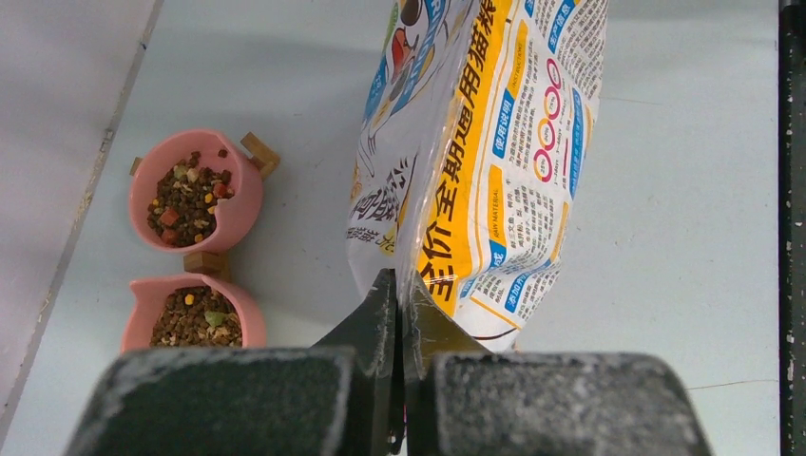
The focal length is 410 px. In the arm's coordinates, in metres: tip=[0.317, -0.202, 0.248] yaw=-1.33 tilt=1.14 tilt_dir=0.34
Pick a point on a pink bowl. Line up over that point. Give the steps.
Pink bowl: at (236, 211)
Where the gripper would land: (459, 315)
Error right in the picture ~ -0.202 m
Error up in the picture ~ 0.096 m
Picture right, in the arm's axes = (cos(yaw), sin(yaw)) = (cos(-1.33), sin(-1.33)) = (0.238, -0.971)
Picture up, in the arm's axes = (-sin(yaw), cos(yaw)) = (0.971, 0.238)
Move = error right * picture right + error up * picture up = -0.202 * (0.238, -0.971) + 0.096 * (0.971, 0.238) = (0.045, 0.219) m
Goal = tip + move = (0.317, -0.202) + (0.045, 0.219) = (0.362, 0.017) m
Length of the move = sqrt(0.045**2 + 0.219**2) = 0.224 m
Already lined up (within 0.02 m)? 0.224 >= 0.02, so no
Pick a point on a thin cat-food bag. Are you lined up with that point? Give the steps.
Thin cat-food bag: at (482, 102)
Where the gripper would land: (459, 315)
Error right in the picture ~ 0.032 m
Error up in the picture ~ 0.085 m
Picture right, in the arm's axes = (cos(yaw), sin(yaw)) = (cos(-1.33), sin(-1.33)) = (0.238, -0.971)
Picture up, in the arm's axes = (-sin(yaw), cos(yaw)) = (0.971, 0.238)
Move = error right * picture right + error up * picture up = 0.032 * (0.238, -0.971) + 0.085 * (0.971, 0.238) = (0.090, -0.011) m
Goal = tip + move = (0.317, -0.202) + (0.090, -0.011) = (0.407, -0.213) m
Length of the move = sqrt(0.090**2 + (-0.011)**2) = 0.091 m
Lined up (within 0.02 m)? 0.091 >= 0.02, so no
